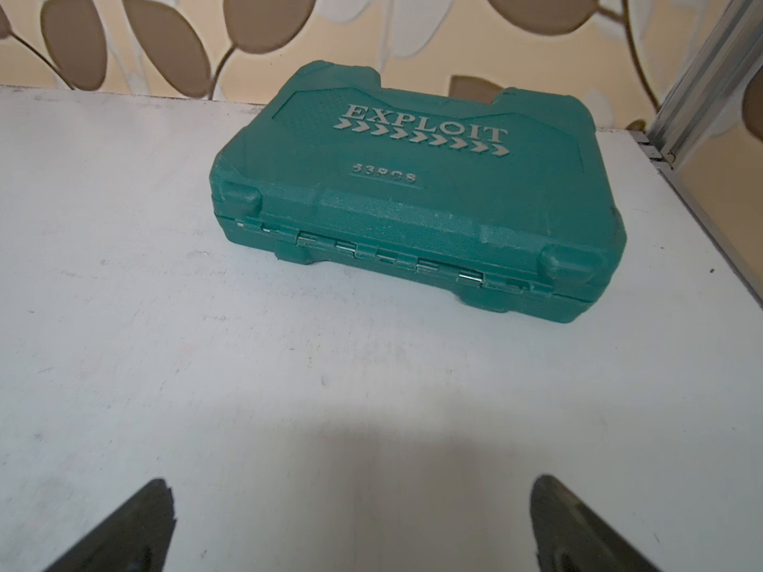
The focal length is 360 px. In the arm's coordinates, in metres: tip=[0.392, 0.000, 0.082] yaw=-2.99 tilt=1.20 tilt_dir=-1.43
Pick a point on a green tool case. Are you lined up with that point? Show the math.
Green tool case: at (413, 203)
Where the gripper would land, going straight down: (344, 551)
Gap right in the image ≈ 0.037 m
Gap up in the image ≈ 0.146 m
Image right, in the arm's axes = (cos(yaw), sin(yaw)) = (cos(-2.99), sin(-2.99)) = (-0.989, -0.151)
Image up, in the arm's axes = (-sin(yaw), cos(yaw)) = (0.151, -0.989)
Move = gap right × image right + gap up × image up = 0.037 × (-0.989, -0.151) + 0.146 × (0.151, -0.989) = (-0.015, -0.150) m
New position = tip + move = (0.392, 0.000) + (-0.015, -0.150) = (0.377, -0.150) m
Length of the move = √((-0.015)² + (-0.150)²) = 0.151 m
Lined up (within 0.02 m)? 0.151 ≥ 0.02, so no
